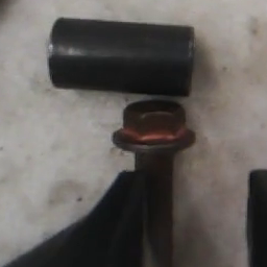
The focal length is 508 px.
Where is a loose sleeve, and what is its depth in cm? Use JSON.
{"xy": [121, 56], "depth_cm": 11.9}
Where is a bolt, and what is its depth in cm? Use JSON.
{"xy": [156, 183], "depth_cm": 12.4}
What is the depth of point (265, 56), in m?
0.134
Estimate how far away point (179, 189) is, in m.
0.136
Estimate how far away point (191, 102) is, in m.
0.135
